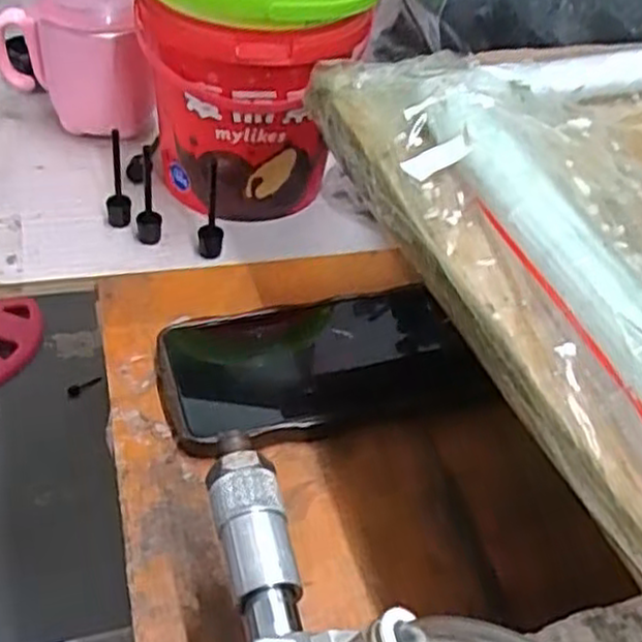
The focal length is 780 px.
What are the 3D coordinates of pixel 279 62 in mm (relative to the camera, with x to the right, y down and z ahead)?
(-22, -136, 404)

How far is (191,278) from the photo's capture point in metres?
0.438

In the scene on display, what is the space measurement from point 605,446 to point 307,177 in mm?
314

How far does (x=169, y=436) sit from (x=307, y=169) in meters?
0.200

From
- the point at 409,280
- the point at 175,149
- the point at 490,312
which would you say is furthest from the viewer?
the point at 175,149

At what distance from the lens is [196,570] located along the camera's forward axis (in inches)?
12.21

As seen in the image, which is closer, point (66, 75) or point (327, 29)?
point (327, 29)

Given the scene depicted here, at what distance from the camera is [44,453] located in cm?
121.6

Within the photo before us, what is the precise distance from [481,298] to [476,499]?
140 mm

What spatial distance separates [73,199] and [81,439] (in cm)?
84.1

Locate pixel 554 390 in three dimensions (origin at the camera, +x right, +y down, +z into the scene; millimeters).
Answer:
(63, 19, 217)

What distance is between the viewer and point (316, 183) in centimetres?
50.6

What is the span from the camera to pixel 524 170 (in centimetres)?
26.9

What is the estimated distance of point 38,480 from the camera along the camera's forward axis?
1182mm

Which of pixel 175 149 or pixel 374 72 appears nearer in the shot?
pixel 374 72

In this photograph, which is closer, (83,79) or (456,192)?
(456,192)

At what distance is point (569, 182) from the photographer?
0.903 ft

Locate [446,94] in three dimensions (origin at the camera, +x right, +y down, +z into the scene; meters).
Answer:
(0.049, -0.089, 0.308)

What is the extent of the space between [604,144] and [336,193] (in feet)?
0.764

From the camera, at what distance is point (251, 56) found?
0.402 meters

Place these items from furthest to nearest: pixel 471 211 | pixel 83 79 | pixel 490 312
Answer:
pixel 83 79, pixel 471 211, pixel 490 312

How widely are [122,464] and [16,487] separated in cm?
92.4

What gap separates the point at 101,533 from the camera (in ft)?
3.747
